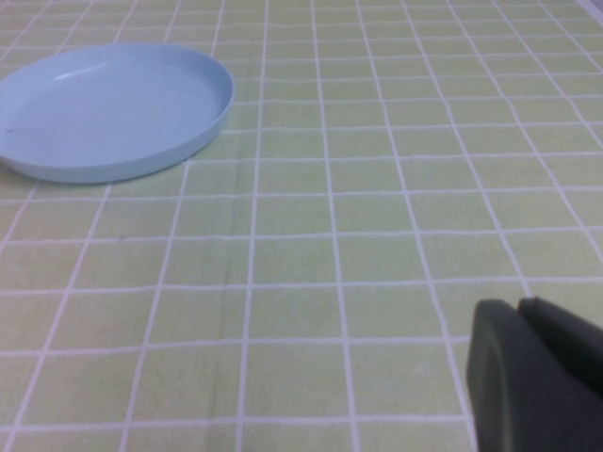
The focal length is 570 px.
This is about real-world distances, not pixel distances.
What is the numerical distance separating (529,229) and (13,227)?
0.310m

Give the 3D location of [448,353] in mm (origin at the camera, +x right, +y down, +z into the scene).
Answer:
(71, 55, 273)

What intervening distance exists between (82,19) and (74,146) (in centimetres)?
26.5

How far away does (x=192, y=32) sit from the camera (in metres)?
0.579

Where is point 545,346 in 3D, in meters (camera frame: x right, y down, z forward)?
(0.040, 0.017, 0.093)

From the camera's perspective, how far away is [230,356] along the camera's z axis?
0.274 m

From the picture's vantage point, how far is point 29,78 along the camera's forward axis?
18.55 inches

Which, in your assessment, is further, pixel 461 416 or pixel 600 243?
pixel 600 243

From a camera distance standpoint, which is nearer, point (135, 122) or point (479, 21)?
point (135, 122)

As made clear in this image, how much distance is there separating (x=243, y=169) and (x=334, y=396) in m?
0.189

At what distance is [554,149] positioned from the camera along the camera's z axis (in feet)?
1.320

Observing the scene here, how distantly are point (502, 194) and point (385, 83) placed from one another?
16.8 cm

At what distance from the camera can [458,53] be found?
52.5 cm

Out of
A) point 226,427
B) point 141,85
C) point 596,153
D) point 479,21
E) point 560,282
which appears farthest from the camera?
point 479,21

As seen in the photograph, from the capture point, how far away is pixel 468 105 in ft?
1.483

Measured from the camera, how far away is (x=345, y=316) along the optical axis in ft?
0.955

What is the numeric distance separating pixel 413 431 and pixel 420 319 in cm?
6.3

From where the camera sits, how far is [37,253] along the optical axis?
1.091 feet

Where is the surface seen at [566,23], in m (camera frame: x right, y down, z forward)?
(0.265, -0.214, 0.571)

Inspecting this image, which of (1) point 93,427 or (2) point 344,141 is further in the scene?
(2) point 344,141

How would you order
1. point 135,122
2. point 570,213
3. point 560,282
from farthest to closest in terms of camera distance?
point 135,122
point 570,213
point 560,282

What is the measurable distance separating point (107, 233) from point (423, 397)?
0.676 feet

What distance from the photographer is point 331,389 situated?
259mm
